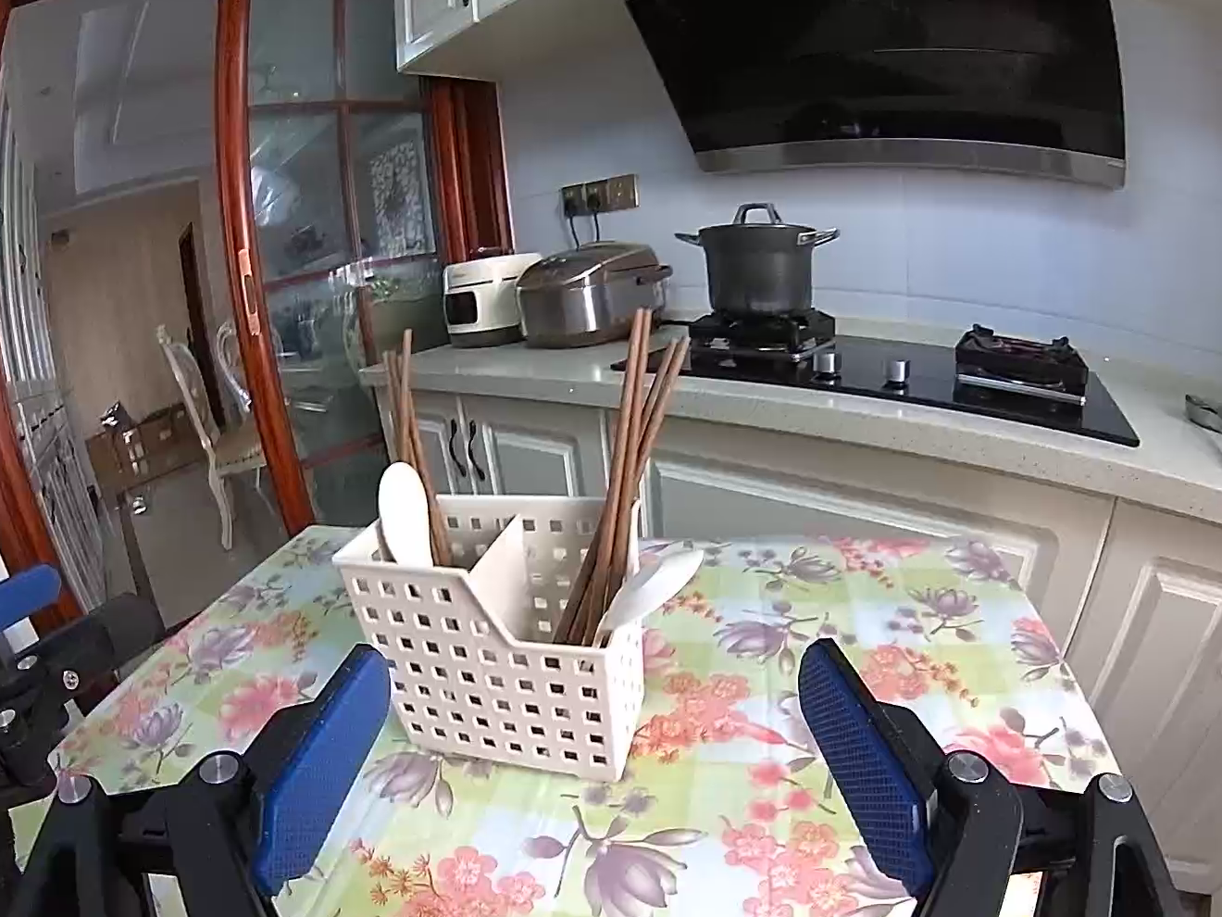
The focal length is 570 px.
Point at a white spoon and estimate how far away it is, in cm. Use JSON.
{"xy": [662, 581], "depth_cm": 25.7}
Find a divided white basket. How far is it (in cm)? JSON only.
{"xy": [481, 684], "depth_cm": 29.1}
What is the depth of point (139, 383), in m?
4.145
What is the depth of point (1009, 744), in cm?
27.2
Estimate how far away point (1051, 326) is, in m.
0.819
